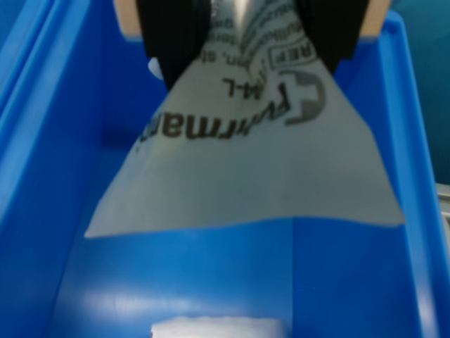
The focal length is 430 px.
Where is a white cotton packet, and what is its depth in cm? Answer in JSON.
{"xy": [228, 327], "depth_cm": 21.6}
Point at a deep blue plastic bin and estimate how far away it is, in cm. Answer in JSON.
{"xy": [335, 278], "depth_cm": 19.1}
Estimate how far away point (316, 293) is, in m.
0.208
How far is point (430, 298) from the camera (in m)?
0.133
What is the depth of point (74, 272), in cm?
23.5
